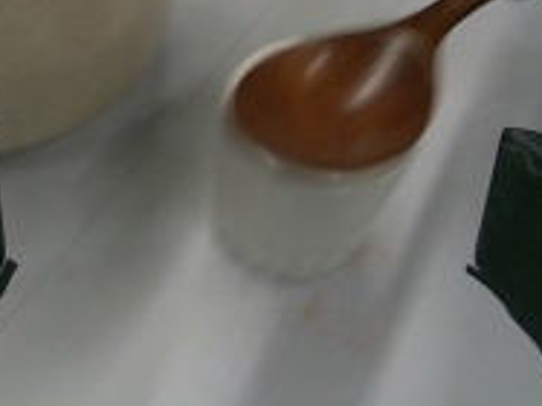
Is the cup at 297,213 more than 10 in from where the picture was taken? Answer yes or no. No.
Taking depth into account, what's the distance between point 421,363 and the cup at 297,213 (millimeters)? ~81 mm
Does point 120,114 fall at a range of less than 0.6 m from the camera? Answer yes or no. Yes.
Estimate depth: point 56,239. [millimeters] Roughly 240 mm.
